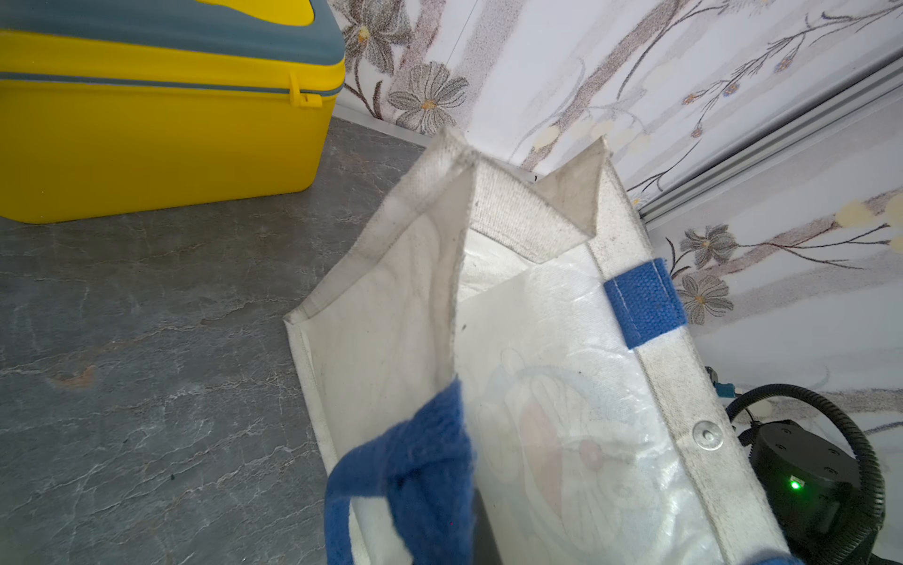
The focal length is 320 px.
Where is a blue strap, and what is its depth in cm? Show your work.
Location: (647, 304)
Opposite edges: (615, 316), (674, 290)
Size in the image = √((674 - 615)² + (316 - 290)²) = 64 px
Physical size ≈ 3.2 cm
Distance from the camera = focal length × physical size / size in the image = 320 × 3.2 / 64 = 16.0 cm
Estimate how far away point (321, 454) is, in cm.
24.8
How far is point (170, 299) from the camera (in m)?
0.223
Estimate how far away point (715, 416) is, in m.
0.155
